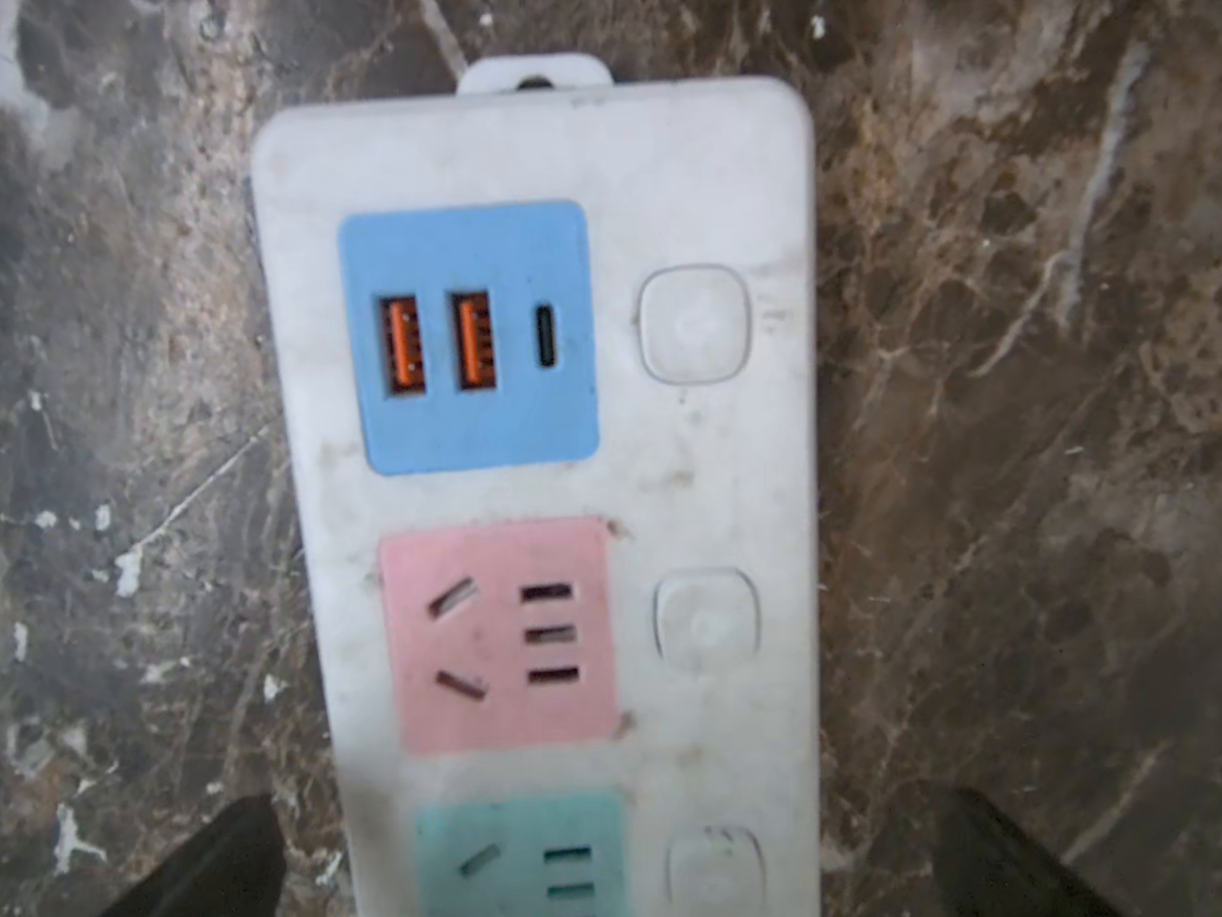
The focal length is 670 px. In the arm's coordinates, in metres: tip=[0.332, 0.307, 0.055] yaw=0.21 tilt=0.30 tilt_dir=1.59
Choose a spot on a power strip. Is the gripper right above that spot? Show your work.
Power strip: pixel (536, 264)
Spot straight below the gripper: (596, 802)
Offset right in the image ≈ -0.008 m
Offset up in the image ≈ 0.073 m
Image right, in the arm's axes = (cos(yaw), sin(yaw)) = (cos(0.21), sin(0.21)) = (0.978, 0.208)
Image up, in the arm's axes = (-sin(yaw), cos(yaw)) = (-0.208, 0.978)
Move = offset right · image right + offset up · image up = -0.008 · (0.978, 0.208) + 0.073 · (-0.208, 0.978) = (-0.023, 0.070) m
New position = tip + move = (0.332, 0.307) + (-0.023, 0.070) = (0.309, 0.377) m
Length of the move = √((-0.023)² + 0.070²) = 0.074 m
Lined up (within 0.02 m)? 0.074 ≥ 0.02, so no
